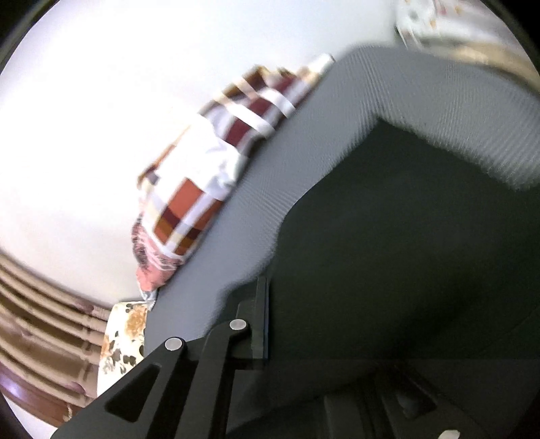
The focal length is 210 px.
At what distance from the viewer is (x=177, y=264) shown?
501mm

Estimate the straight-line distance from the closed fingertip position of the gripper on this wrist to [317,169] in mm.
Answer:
165

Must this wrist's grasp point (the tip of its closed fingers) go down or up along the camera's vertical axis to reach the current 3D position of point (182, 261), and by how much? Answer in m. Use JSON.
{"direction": "down", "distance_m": 0.048}

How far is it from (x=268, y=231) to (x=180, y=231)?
23.8 cm

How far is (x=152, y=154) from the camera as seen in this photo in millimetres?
472

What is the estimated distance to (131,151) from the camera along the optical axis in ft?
1.464

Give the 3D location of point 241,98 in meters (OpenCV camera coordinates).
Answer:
(-0.063, -0.295, 0.401)

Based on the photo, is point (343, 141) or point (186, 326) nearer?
point (343, 141)

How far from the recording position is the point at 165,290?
621 mm

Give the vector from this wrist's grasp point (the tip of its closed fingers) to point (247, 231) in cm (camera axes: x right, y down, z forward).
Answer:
(-3.5, -3.2, 19.0)

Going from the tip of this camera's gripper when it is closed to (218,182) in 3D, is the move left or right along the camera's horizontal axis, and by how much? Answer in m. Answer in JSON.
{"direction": "left", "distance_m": 0.098}

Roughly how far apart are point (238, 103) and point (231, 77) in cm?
8.3

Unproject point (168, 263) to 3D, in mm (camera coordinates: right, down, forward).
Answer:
(-261, 91, 484)

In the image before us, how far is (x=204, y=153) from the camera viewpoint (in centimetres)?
37.1

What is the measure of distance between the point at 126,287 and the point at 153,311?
313 mm

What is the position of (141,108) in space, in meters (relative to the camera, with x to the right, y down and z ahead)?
(-0.318, -0.298, 0.378)

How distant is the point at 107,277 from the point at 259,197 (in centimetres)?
96.9

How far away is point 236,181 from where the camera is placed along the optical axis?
42.3 cm

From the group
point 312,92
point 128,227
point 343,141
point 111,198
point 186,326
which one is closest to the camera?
point 343,141

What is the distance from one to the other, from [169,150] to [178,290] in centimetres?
37.2

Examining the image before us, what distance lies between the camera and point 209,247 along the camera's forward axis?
419 millimetres

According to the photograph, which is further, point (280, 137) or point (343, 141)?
point (280, 137)

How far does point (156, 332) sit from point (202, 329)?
40.6 cm

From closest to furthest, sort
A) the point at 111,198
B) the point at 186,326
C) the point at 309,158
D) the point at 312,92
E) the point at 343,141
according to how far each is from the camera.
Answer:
1. the point at 343,141
2. the point at 309,158
3. the point at 312,92
4. the point at 186,326
5. the point at 111,198

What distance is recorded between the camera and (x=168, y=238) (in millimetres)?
429

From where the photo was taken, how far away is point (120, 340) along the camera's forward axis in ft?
2.307

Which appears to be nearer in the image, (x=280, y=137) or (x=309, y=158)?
(x=309, y=158)
